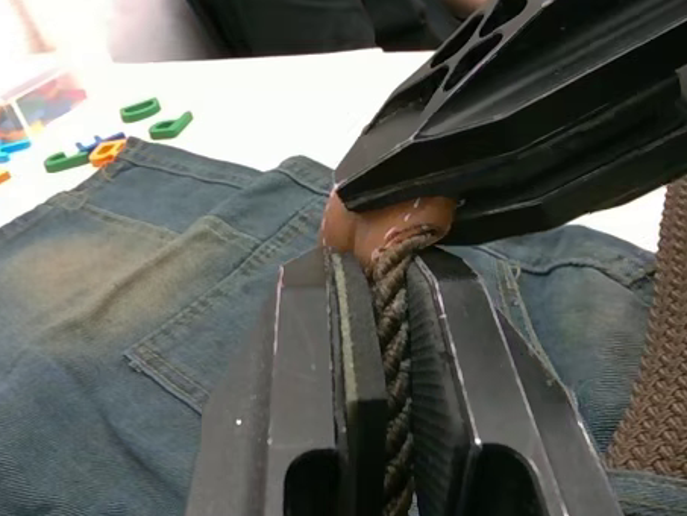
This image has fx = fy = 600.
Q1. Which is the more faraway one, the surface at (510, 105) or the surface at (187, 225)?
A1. I'd go with the surface at (187, 225).

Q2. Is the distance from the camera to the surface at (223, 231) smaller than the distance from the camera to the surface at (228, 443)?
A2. no

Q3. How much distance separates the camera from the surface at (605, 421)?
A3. Around 0.197 m.

